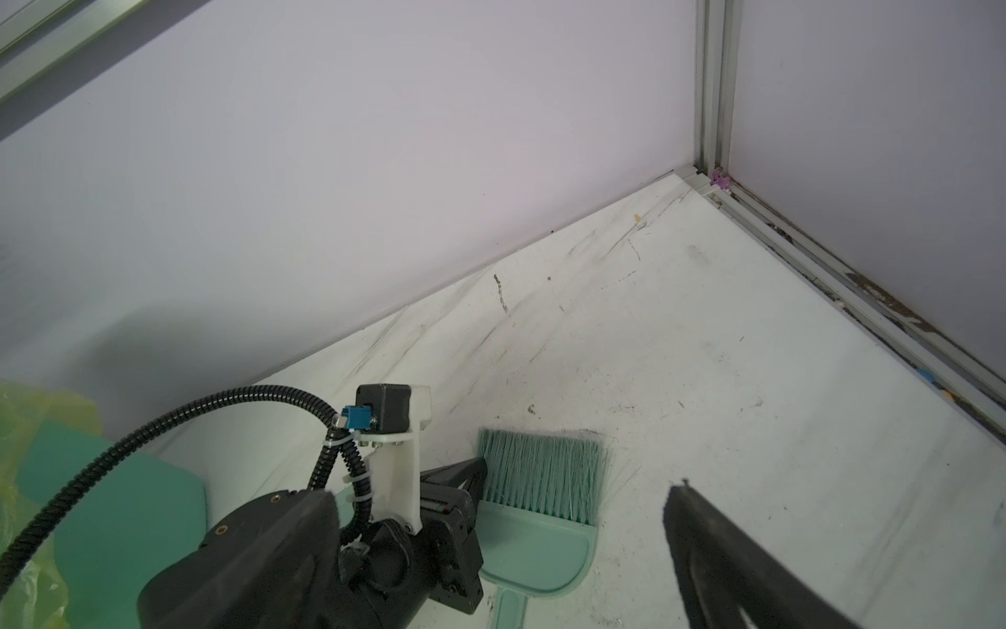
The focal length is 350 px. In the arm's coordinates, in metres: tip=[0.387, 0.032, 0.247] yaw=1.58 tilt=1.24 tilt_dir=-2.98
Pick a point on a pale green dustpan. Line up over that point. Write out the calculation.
Pale green dustpan: at (536, 549)
Where the gripper would land: (623, 594)
Gap right in the picture ≈ -0.062 m
Gap up in the picture ≈ 0.030 m
Picture right, in the arm's axes = (cos(yaw), sin(yaw)) = (cos(1.58), sin(1.58)) = (-0.009, 1.000)
Picture up, in the arm's axes = (-sin(yaw), cos(yaw)) = (-1.000, -0.009)
Move = gap right × picture right + gap up × picture up = -0.062 × (-0.009, 1.000) + 0.030 × (-1.000, -0.009) = (-0.029, -0.062) m
Goal = tip + move = (0.387, 0.032) + (-0.029, -0.062) = (0.358, -0.030) m
Length of the move = √((-0.029)² + (-0.062)²) = 0.068 m
Lined up to begin with (within 0.02 m)? 0.068 ≥ 0.02, so no
